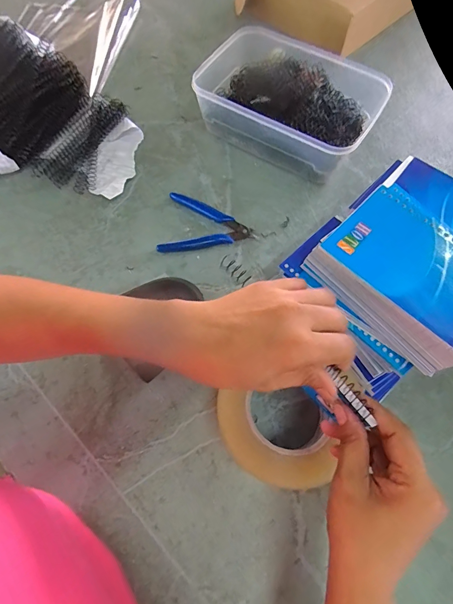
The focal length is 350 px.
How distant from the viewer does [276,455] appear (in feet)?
0.991

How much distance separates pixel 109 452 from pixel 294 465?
17.9 centimetres

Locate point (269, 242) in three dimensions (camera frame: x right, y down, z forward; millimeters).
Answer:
(53, -74, 438)

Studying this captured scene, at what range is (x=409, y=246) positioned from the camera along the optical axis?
0.263 m

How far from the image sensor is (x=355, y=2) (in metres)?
0.550

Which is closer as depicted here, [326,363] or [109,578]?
[326,363]

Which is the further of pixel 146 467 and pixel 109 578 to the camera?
pixel 146 467

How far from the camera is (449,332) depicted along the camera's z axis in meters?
0.235

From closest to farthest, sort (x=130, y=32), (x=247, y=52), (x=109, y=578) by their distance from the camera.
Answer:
1. (x=109, y=578)
2. (x=247, y=52)
3. (x=130, y=32)

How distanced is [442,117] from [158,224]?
0.476 metres

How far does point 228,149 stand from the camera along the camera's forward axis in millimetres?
514

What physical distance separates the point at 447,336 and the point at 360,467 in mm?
104

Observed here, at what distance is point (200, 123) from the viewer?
53.1cm

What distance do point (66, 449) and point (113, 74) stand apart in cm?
56.9

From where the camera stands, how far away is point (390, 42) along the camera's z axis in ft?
2.087

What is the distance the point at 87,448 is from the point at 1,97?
43.0 centimetres

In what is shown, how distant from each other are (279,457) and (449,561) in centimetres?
18.2

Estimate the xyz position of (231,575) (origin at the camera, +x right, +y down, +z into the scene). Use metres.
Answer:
(0.005, 0.239, 0.306)

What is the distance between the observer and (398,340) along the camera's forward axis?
10.71 inches

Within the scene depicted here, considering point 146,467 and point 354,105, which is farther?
point 354,105

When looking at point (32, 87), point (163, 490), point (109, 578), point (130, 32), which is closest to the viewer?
point (109, 578)

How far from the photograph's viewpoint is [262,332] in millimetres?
206

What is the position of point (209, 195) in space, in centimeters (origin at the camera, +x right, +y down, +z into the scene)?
(-2.2, -14.4, 47.5)
